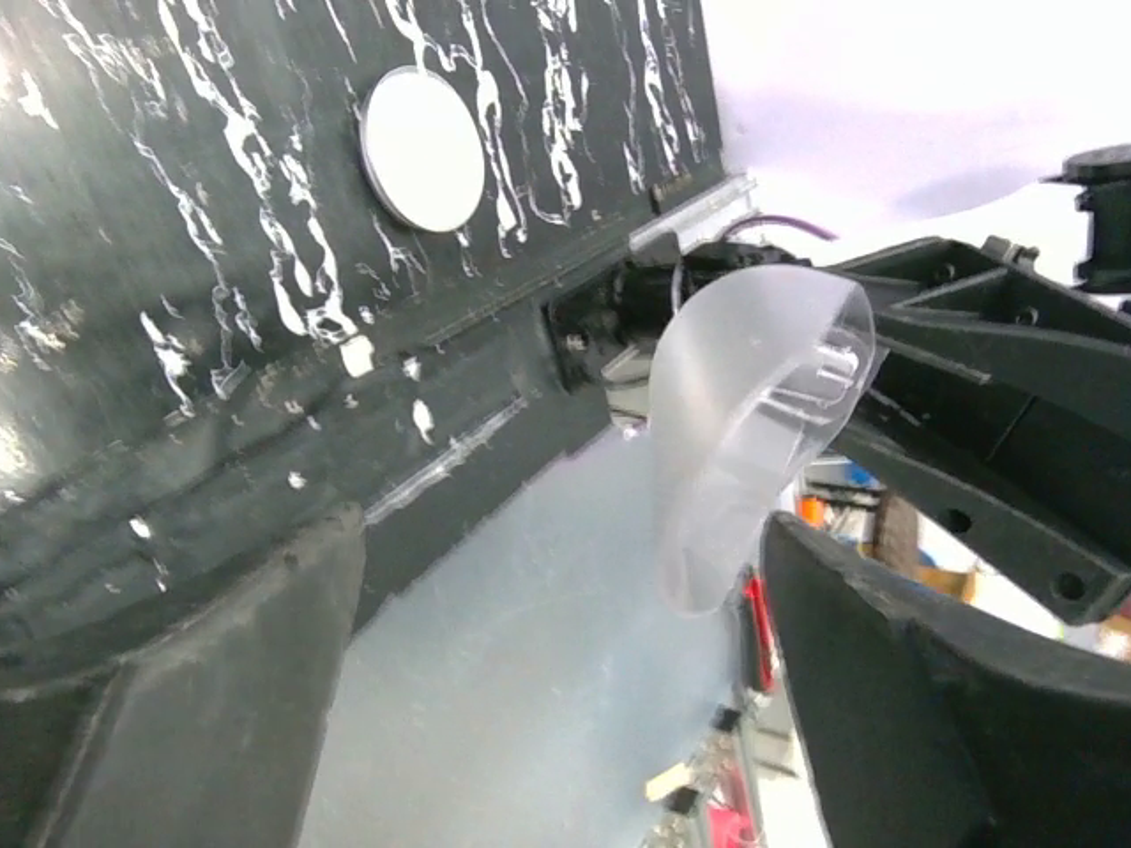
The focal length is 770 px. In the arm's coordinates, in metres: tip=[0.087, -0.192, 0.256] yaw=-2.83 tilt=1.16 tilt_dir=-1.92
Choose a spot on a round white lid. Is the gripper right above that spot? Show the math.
Round white lid: pixel (425, 124)
Going straight down, the gripper lands at: (36, 451)
Offset right in the image: about 0.198 m
Offset up in the image: about 0.174 m
Image right, in the arm's axes = (cos(yaw), sin(yaw)) = (cos(-2.83), sin(-2.83)) = (-0.952, -0.307)
Image up, in the arm's axes = (-sin(yaw), cos(yaw)) = (0.307, -0.952)
Move = offset right * image right + offset up * image up = 0.198 * (-0.952, -0.307) + 0.174 * (0.307, -0.952) = (-0.135, -0.226) m
Target = tip + move = (0.087, -0.192) + (-0.135, -0.226) = (-0.048, -0.418) m
Length of the move = sqrt((-0.135)^2 + (-0.226)^2) = 0.263 m
Lined up (within 0.02 m)? 0.263 >= 0.02, so no
